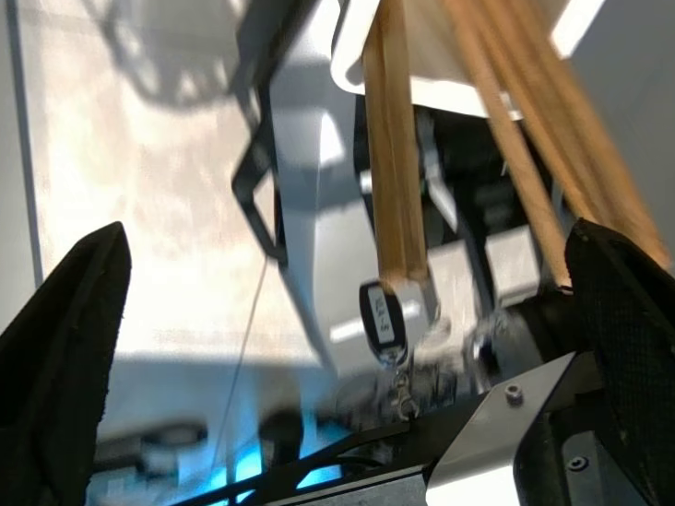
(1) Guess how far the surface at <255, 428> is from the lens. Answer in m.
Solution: That's 1.48 m.
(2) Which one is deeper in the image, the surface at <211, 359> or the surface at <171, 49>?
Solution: The surface at <211, 359> is more distant.
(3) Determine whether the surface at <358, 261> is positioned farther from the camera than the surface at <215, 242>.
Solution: nope
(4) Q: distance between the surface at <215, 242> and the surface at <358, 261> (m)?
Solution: Just about 0.36 m.
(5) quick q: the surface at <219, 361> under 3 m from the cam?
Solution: yep
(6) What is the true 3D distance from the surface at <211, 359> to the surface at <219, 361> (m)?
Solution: Estimated: 0.02 m.
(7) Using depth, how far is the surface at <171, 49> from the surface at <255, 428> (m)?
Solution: They're about 0.99 m apart.
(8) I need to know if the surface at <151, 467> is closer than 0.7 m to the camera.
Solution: nope
